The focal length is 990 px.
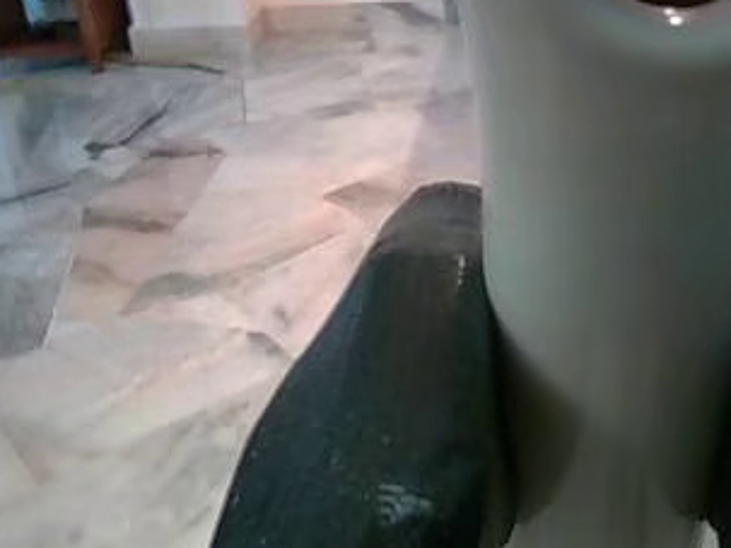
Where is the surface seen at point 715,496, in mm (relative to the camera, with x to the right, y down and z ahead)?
(30, 19, 84)

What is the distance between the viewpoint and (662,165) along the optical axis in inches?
2.31

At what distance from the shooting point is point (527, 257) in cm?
6.6

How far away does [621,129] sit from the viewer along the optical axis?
5.8cm

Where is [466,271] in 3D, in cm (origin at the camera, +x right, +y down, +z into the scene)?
(0.7, 0.0, 7.2)

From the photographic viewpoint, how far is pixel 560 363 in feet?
0.228

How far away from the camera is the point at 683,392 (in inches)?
2.80

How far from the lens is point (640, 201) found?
0.060 meters

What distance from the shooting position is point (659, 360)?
2.66 inches

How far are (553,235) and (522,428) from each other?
1.8cm

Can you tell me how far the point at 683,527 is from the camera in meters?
0.087

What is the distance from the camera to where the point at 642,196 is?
0.060 metres

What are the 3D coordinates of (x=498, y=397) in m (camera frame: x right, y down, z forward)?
(0.010, 0.009, 0.072)
